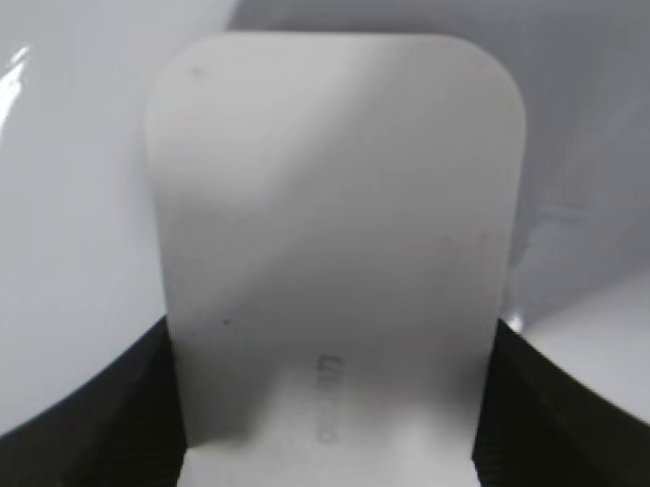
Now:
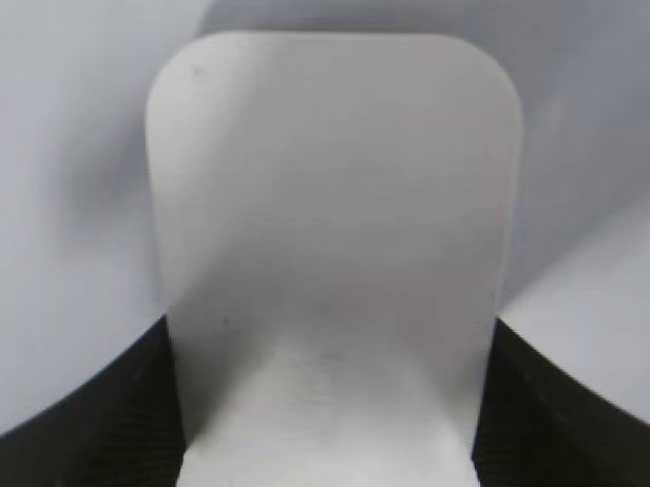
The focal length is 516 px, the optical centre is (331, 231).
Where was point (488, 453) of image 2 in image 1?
on the gripper
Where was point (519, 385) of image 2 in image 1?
on the gripper
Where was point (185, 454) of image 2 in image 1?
moved
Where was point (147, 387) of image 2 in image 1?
on the gripper
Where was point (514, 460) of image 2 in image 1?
on the gripper
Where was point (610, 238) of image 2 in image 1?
out of view
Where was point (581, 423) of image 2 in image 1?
on the gripper
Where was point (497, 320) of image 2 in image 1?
on the gripper
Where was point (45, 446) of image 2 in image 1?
on the gripper
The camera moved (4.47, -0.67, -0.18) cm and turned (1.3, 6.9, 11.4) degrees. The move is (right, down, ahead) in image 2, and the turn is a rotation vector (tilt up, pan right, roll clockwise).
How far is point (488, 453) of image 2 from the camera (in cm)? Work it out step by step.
In image 1: it moves with the camera, so can't triangulate
Depth by eye ≈ 9.8 cm
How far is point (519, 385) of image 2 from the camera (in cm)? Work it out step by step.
In image 1: it moves with the camera, so can't triangulate
Depth by eye ≈ 8.4 cm
